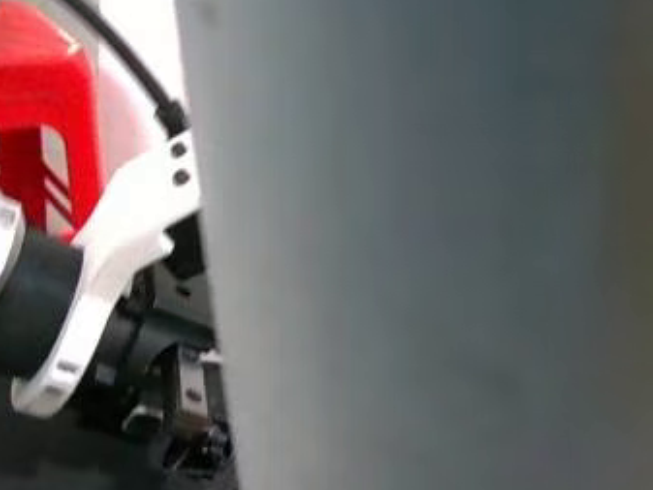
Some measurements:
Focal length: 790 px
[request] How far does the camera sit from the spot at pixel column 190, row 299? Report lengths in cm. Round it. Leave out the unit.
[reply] 27
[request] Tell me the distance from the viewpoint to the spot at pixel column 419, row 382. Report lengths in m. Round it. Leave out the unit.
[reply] 0.05
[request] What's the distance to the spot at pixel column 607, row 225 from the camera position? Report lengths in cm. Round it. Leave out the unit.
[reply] 4
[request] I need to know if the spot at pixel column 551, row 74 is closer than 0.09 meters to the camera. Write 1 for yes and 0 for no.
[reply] 1
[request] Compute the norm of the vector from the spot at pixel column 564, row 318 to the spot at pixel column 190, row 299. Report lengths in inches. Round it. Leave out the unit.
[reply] 9
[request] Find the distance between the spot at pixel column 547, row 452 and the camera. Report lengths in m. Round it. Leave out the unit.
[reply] 0.05
